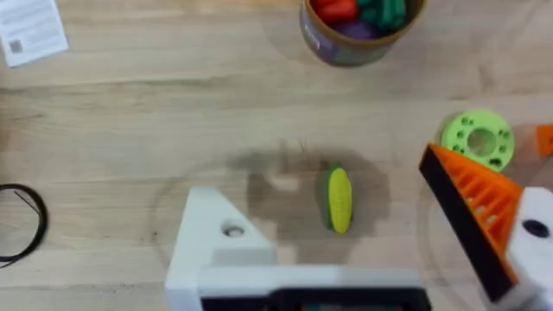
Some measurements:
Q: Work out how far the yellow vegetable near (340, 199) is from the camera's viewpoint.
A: 40.8cm
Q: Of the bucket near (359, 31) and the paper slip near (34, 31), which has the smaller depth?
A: the bucket
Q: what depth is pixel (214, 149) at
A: 45.4cm
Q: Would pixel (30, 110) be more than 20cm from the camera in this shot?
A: yes
